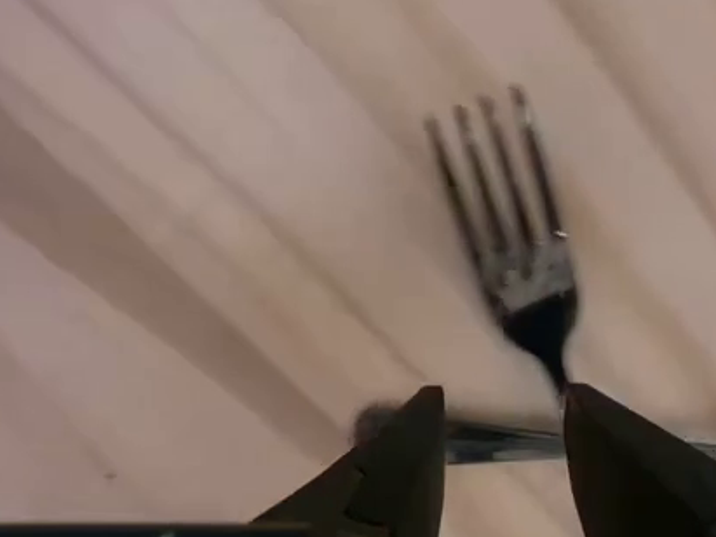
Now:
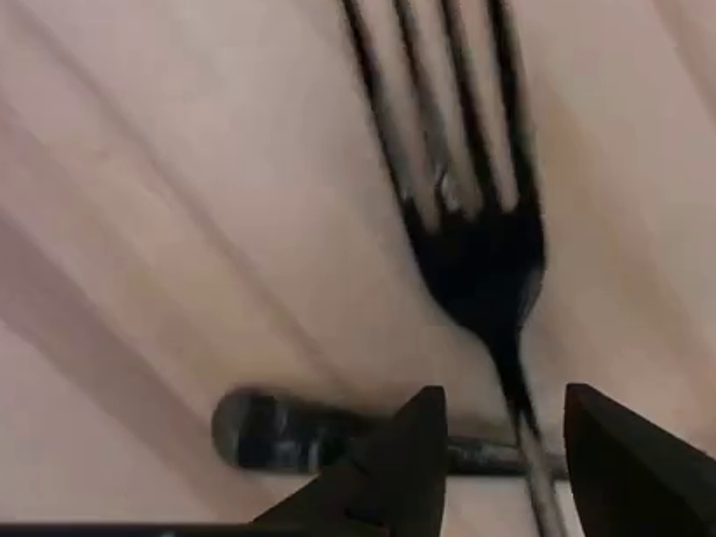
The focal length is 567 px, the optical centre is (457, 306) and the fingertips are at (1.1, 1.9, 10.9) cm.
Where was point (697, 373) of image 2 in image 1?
[694, 366]
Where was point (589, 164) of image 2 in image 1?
[603, 228]
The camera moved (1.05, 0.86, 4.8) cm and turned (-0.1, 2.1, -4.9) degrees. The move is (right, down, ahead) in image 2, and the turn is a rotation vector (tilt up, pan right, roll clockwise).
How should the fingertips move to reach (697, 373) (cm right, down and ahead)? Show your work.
In image 1: (694, 366)
Lens distortion: small
With the camera's turn undone = (694, 366) rotated by (0.1, -2.1, 4.9) degrees = (664, 383)
Shift in x = 664 - 697 = -33 px
Pixels from centre = 664 - 457 = 207 px
Depth = (focal length * move right - pixels from centre * move ahead) / shift = (567 * 1.05 - 207 * 4.8) / (-33) = (595.35 - 993.6) / (-33) = -398.25 / (-33) = 12.1 cm
Right of the camera = (x - centre x) * depth / focal length = (697 - 457) * 12.1 / 567 = 5.1 cm
Down from the camera = (y - centre y) * depth / focal length = (373 - 306) * 12.1 / 567 = 1.4 cm
Offset = (right, down, depth) - fingertips = (5.1, 1.4, 12.1) - (1.1, 1.9, 10.9) = (4.0, -0.5, 1.2) cm
If I closed now, would that point be between the fingertips? maybe
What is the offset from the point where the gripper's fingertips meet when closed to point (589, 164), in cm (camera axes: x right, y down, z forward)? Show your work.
In image 1: (603, 228)
Lens distortion: small
With the camera's turn undone = (603, 228) rotated by (0.1, -2.1, 4.9) degrees = (587, 239)
Shift in y = 239 - 164 = 75 px
Pixels from centre = 239 - 306 = -67 px
Depth = (focal length * move down - pixels from centre * move ahead) / shift = (567 * 0.86 - (-67) * 4.8) / 75 = (487.62 - (-321.6)) / 75 = 809.22 / 75 = 10.8 cm
Right of the camera = (x - centre x) * depth / focal length = (589 - 457) * 10.8 / 567 = 2.5 cm
Down from the camera = (y - centre y) * depth / focal length = (164 - 306) * 10.8 / 567 = -2.7 cm
Offset = (right, down, depth) - fingertips = (2.5, -2.7, 10.8) - (1.1, 1.9, 10.9) = (1.4, -4.6, -0.1) cm
If I closed now, would that point be between the fingertips? no
